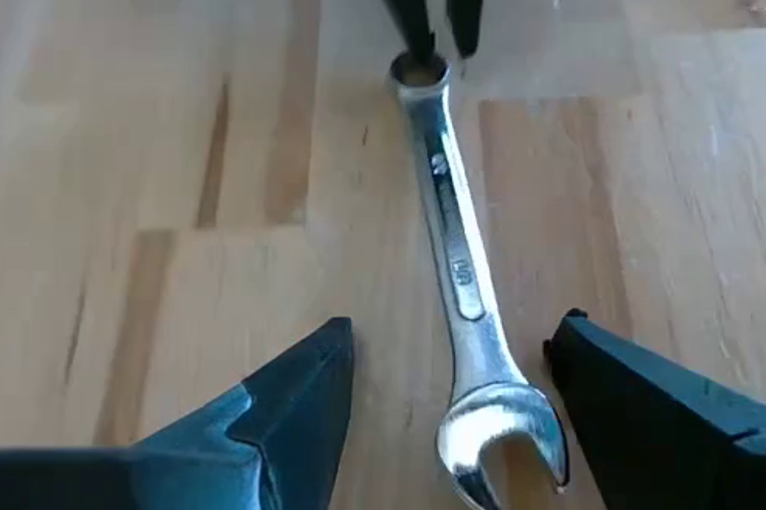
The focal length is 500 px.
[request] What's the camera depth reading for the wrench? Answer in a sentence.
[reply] Relative to the camera, the wrench sits at a depth of 3.9 inches.
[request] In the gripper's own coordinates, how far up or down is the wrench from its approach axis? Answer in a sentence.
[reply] Looking through the wrist camera, the vertical separation between the gripper's forward line and the wrench is 0.3 inches down.
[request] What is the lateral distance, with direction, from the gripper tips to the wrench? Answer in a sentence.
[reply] The lateral shift required before the jaws line up with the wrench is 0.3 inches to the right.
